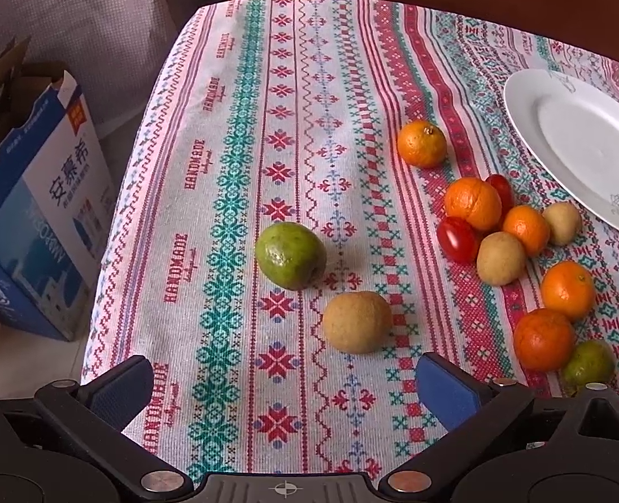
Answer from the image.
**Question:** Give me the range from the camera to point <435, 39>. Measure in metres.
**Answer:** 0.360

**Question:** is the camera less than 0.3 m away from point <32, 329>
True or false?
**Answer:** False.

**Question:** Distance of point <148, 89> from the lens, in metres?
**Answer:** 0.514

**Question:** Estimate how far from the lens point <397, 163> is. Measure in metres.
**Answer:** 0.259

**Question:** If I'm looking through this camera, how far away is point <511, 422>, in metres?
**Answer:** 0.075

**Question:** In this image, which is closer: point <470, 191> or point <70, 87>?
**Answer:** point <470, 191>

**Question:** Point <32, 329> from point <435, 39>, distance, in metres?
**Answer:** 0.599

